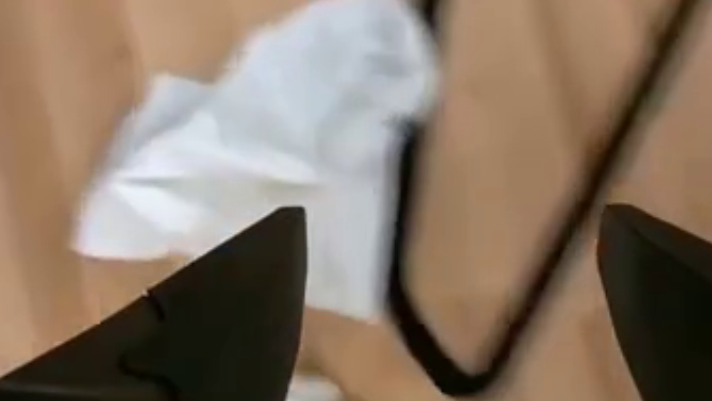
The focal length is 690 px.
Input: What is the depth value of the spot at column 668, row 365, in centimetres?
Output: roughly 8.5cm
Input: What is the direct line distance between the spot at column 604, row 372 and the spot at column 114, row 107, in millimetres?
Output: roughly 243mm
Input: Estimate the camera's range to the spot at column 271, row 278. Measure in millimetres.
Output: roughly 88mm
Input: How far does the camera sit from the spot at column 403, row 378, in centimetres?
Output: roughly 30.6cm
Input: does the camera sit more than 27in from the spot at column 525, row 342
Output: no
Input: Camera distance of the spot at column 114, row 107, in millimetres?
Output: roughly 314mm
